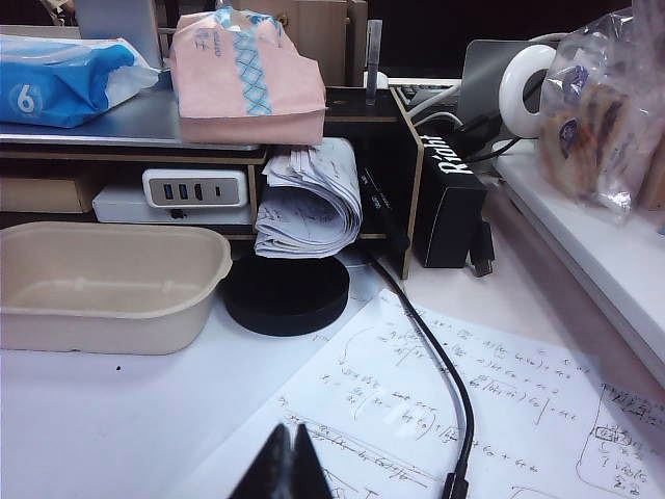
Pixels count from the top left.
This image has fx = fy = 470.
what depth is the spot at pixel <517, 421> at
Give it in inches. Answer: 11.2 in
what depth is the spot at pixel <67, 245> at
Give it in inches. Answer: 14.7 in
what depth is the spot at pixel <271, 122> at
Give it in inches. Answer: 13.3 in
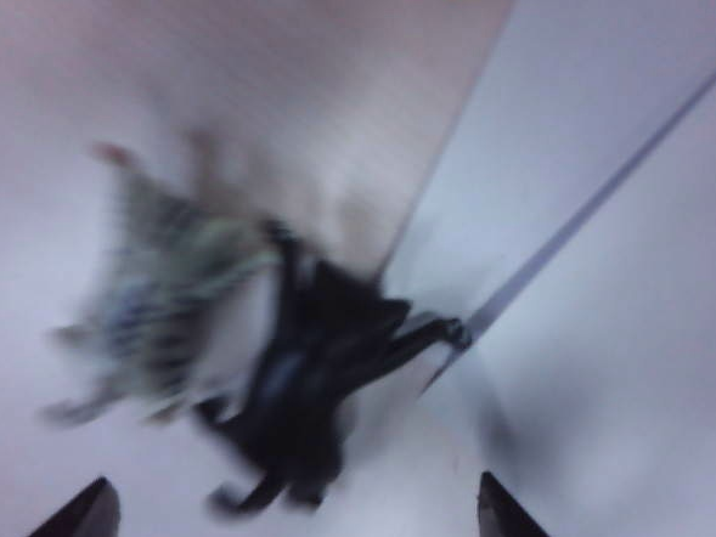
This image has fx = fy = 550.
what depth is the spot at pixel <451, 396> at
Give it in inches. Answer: 4.5 in
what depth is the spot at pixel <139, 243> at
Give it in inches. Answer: 4.8 in
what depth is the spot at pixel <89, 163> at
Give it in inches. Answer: 4.9 in
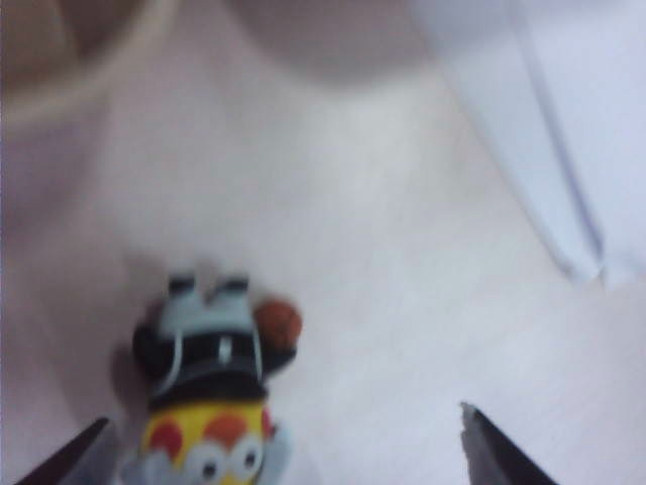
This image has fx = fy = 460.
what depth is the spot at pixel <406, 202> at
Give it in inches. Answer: 6.4 in
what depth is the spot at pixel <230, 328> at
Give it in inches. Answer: 4.8 in
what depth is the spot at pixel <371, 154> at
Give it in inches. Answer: 6.4 in
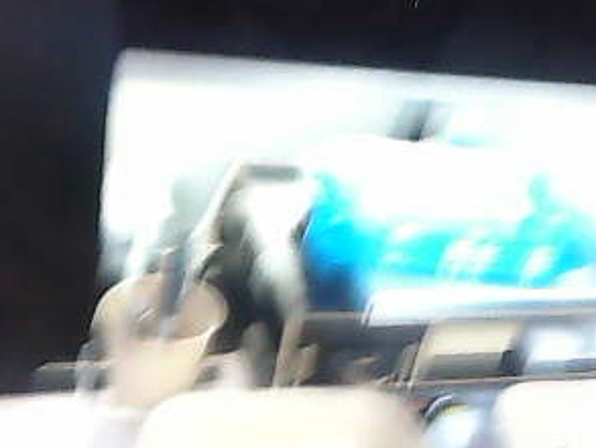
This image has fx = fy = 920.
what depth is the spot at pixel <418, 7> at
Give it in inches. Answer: 23.0 in
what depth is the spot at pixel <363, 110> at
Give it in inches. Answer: 30.4 in
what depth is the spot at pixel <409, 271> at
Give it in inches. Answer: 26.0 in
